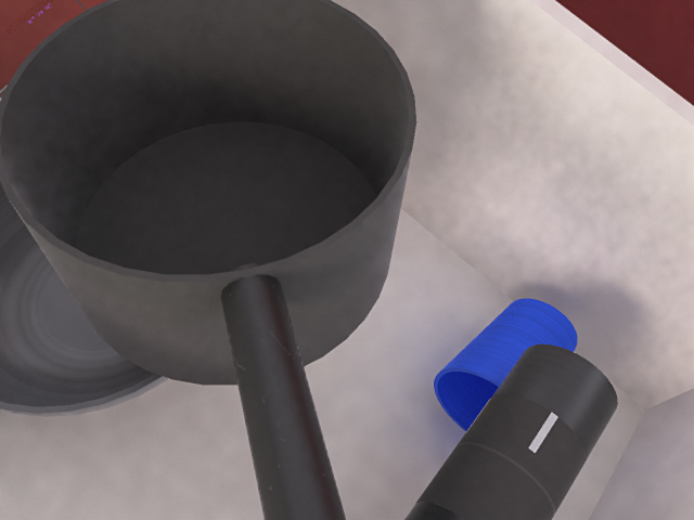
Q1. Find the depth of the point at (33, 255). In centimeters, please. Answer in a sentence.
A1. Its depth is about 41.6 cm.

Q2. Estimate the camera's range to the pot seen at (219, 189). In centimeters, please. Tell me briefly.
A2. Estimated at 38.3 cm.

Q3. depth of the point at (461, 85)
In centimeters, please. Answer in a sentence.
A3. I'd estimate 45.8 cm.

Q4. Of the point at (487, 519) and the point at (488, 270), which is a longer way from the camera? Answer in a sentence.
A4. The point at (488, 270) is farther.

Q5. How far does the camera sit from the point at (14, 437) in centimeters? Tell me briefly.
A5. 41.8 cm from the camera.

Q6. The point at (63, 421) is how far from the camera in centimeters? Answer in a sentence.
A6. It's about 42.9 cm away.

